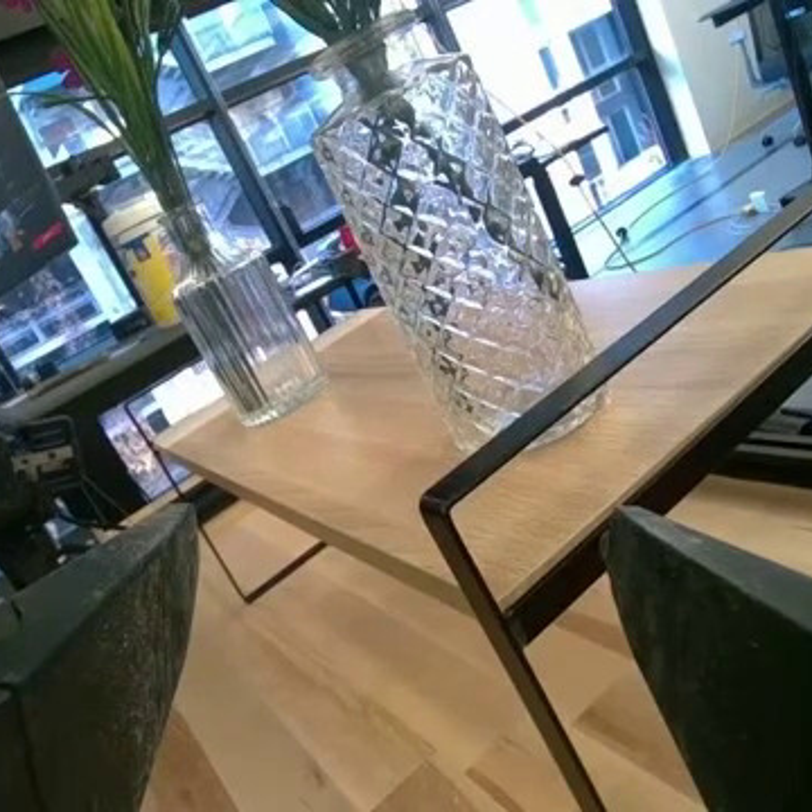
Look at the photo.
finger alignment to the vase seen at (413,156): Right 11 millimeters, up 49 millimeters
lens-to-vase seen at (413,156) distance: 222 millimeters
